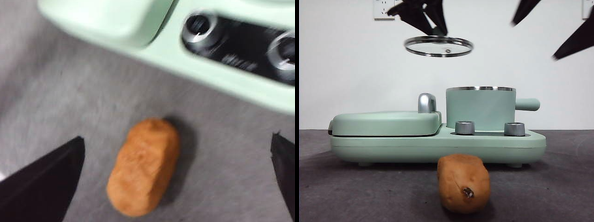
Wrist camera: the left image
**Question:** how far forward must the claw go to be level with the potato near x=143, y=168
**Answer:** 118 mm.

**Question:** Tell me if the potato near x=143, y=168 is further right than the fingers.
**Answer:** No.

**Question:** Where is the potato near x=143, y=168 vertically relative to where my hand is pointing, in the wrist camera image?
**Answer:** 106 mm down.

